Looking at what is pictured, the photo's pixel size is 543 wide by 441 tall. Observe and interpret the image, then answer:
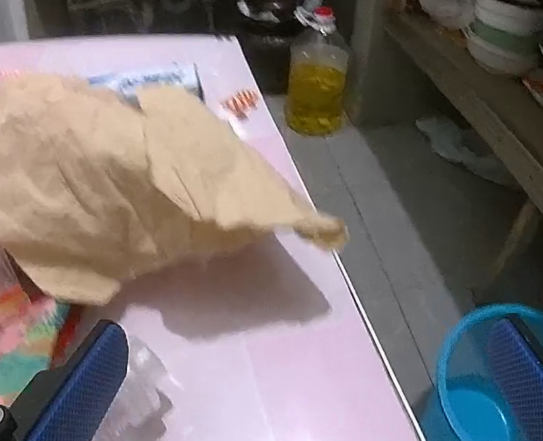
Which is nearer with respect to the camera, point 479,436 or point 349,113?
point 479,436

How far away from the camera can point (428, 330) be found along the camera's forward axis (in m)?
0.789

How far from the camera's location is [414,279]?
2.860 feet

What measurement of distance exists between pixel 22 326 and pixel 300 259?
0.181 metres

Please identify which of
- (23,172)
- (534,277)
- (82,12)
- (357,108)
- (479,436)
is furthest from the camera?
(82,12)

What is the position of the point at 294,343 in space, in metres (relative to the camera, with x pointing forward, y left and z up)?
(0.252, -0.013, -0.072)

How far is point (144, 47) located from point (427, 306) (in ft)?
2.241

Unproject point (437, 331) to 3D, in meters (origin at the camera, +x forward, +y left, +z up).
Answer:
(0.786, -0.313, -0.215)

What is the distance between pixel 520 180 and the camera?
61.3cm

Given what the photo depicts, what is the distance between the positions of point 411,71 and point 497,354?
3.825ft

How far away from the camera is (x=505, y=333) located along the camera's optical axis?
3.79 inches

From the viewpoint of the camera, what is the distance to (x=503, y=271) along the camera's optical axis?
2.411ft

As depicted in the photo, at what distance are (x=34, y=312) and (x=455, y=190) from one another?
3.452 feet

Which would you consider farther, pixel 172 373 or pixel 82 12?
pixel 82 12

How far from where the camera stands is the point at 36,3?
112.5 cm

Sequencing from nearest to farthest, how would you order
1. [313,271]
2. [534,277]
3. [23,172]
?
[23,172], [313,271], [534,277]

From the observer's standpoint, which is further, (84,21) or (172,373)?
(84,21)

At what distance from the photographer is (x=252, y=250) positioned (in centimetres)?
30.1

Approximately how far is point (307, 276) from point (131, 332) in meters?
0.118

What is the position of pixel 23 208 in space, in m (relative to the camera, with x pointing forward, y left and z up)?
(0.209, 0.132, 0.005)

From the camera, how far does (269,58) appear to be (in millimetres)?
1257

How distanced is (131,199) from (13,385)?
109mm

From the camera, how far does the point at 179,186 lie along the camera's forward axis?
0.202 metres
